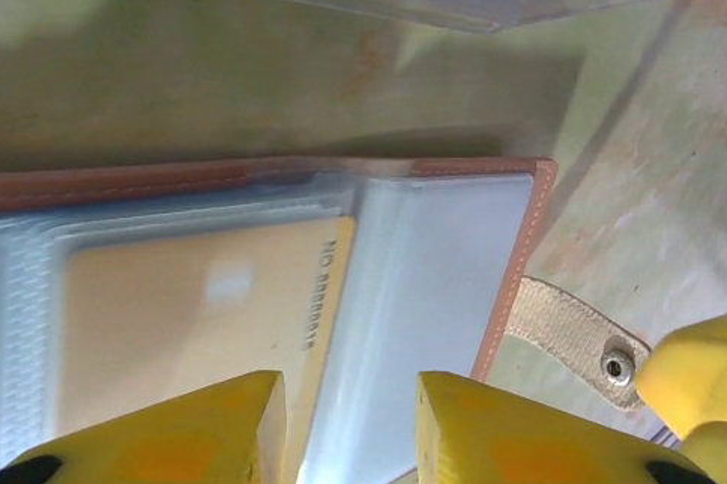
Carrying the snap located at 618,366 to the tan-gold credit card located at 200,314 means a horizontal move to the left in the frame.
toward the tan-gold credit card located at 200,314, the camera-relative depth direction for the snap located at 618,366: closer
